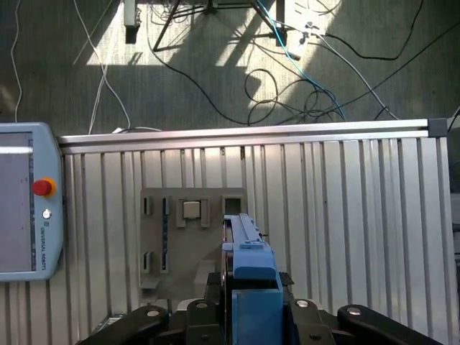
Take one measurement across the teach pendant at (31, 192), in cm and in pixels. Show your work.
Actual size ≈ 29.5 cm
Opposite edges: (31, 123), (31, 280)
Size in the image = 280 − 123 = 157 px
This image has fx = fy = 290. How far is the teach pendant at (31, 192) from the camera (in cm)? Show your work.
Depth = focal length × actual size ÷ size in the image = 290 × 29.5 ÷ 157 = 54.5 cm
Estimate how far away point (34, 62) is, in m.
1.414
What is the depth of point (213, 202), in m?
0.557
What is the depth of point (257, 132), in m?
0.572
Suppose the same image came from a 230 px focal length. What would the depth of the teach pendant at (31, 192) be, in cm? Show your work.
Depth = focal length × actual size ÷ size in the image = 230 × 29.5 ÷ 157 = 43.2 cm
